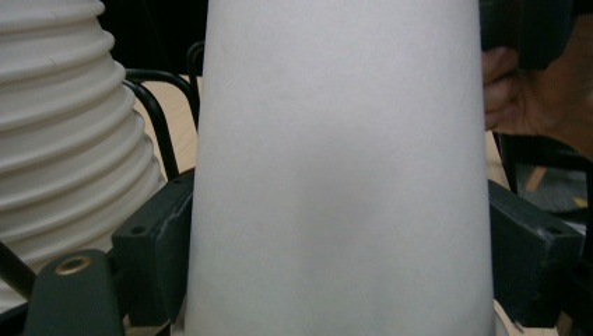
Q: Camera distance of the surface at x=84, y=56 (centimetres)? No need to be exact.
A: Around 10 cm
Q: What's the range from the camera to the cup located at x=336, y=173 (centimetres)? No need to be exact.
A: Around 5 cm
Q: the surface at x=55, y=154 or the surface at x=481, y=261 nearer to camera
A: The surface at x=481, y=261
Q: Checking: how far is the surface at x=49, y=56 from my camera right now (centimetres)? No need to be exact.
A: Around 9 cm
Q: If I'm looking through this camera, how far away is the surface at x=148, y=140 (centimetres)? No need to be exact.
A: Around 15 cm
Q: How far into the scene is the surface at x=323, y=178, counting from the camera (centimetres)? No need to be exact.
A: Around 5 cm
Q: Roughly how far is the cup located at x=336, y=173 from the surface at x=229, y=235 in the actual scene (centimetres)? No need to be exact.
A: Around 2 cm
Q: Estimate the true distance between the surface at x=84, y=56 and the surface at x=148, y=140. (in centimetres) No need to be exact.
A: Around 6 cm
